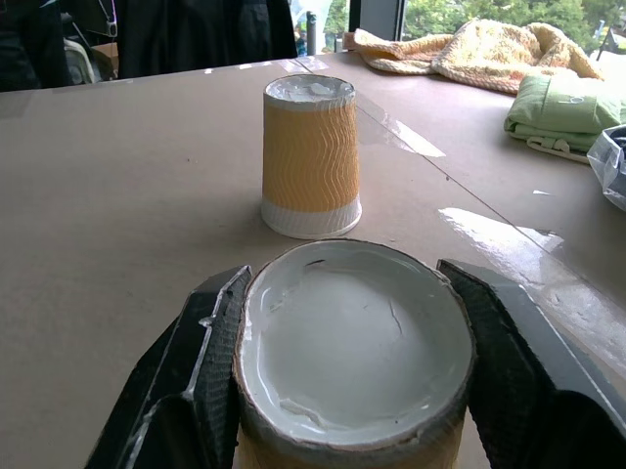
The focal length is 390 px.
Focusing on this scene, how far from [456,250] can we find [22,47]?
96.9 cm

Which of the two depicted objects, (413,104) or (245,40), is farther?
(245,40)

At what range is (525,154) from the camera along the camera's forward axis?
0.344 metres

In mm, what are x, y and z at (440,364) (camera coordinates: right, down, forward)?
(26, 25, 74)

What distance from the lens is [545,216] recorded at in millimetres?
267

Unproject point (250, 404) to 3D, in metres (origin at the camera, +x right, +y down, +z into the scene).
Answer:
(-0.010, 0.031, 0.070)

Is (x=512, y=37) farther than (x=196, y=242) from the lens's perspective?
Yes

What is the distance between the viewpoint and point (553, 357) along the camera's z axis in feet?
0.199

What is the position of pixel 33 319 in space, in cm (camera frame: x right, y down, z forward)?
(-14.4, 4.5, 20.2)

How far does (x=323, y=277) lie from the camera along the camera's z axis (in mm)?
93

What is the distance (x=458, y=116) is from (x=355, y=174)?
0.236 metres

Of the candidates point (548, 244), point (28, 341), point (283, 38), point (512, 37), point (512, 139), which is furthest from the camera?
point (283, 38)

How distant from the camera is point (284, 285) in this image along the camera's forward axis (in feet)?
0.301

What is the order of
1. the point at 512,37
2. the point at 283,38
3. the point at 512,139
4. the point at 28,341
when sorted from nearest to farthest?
1. the point at 28,341
2. the point at 512,139
3. the point at 512,37
4. the point at 283,38

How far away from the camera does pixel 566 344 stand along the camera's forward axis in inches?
2.48

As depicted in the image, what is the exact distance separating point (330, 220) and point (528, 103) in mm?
262

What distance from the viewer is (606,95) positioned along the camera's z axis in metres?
0.348

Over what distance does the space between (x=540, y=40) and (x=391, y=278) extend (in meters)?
0.612

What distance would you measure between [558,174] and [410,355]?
1.024ft

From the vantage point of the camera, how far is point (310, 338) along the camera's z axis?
82 mm

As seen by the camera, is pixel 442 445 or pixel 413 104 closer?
pixel 442 445

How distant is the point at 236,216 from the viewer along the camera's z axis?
269mm

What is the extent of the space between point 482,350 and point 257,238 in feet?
0.613
